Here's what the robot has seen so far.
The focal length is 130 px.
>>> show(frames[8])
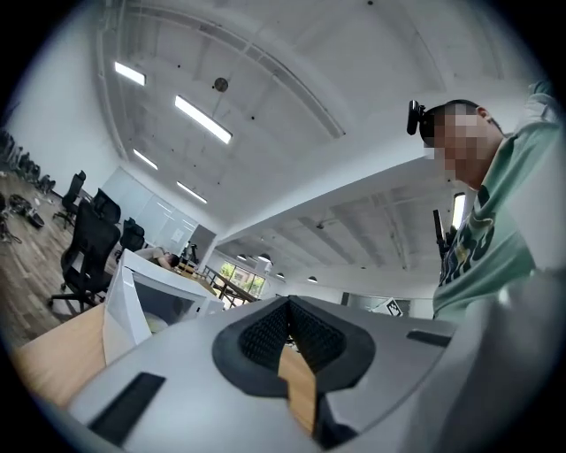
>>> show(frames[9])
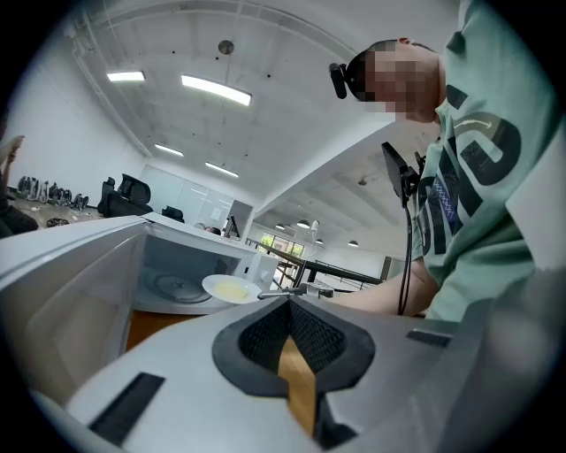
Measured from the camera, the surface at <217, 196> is 5.03 meters away.
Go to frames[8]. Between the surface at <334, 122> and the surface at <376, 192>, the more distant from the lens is the surface at <334, 122>.
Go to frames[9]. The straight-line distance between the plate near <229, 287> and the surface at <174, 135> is 6.60 meters.
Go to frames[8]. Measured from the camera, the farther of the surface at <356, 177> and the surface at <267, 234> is the surface at <267, 234>.
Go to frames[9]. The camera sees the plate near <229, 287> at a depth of 0.32 meters.
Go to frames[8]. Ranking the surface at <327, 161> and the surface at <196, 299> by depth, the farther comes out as the surface at <327, 161>.
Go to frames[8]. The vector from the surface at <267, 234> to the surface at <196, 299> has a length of 5.81 meters.
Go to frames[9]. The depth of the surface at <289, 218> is 7.78 meters.
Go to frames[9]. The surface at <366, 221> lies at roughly 5.88 meters from the camera.
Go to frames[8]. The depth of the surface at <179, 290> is 0.40 meters.
